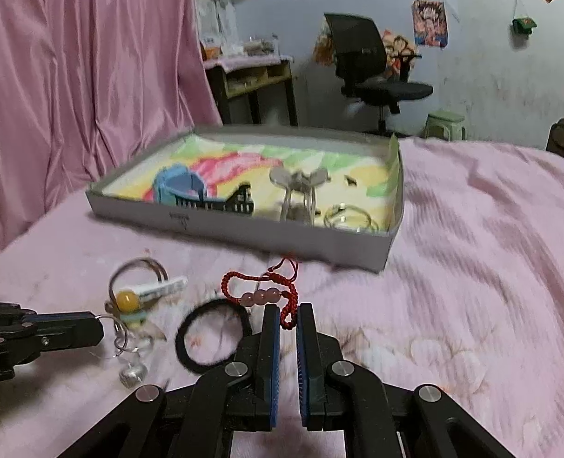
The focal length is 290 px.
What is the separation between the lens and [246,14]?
5.501ft

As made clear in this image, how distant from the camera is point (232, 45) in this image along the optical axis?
1418 millimetres

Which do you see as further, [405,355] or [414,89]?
[414,89]

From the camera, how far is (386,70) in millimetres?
1691

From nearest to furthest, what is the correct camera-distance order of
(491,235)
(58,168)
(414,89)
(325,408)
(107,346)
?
(325,408)
(107,346)
(491,235)
(58,168)
(414,89)

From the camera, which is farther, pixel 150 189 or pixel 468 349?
pixel 150 189

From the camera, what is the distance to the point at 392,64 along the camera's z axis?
1635 millimetres

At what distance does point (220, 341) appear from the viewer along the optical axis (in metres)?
0.16

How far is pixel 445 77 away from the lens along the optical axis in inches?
61.49

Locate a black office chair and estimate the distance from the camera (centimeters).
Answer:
(369, 66), 147.9 centimeters

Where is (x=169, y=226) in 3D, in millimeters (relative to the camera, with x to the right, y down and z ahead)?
(-108, -3, 259)

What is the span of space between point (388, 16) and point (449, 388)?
214.1 cm

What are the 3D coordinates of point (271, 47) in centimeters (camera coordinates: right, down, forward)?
(-6.9, -119.9, 160.7)

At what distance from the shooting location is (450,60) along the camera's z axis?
4.849 feet

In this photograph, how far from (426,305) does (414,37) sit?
2071 millimetres

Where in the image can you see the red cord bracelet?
(263, 294)

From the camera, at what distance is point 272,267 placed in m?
0.22

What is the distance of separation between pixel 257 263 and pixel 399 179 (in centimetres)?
17.4

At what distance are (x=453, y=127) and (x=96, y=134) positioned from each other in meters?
1.90

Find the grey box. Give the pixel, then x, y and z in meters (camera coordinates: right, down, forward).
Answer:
(388, 247), at (0.076, 0.013, 0.194)

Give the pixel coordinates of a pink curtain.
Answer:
[48,80]

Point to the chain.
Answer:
(128, 349)
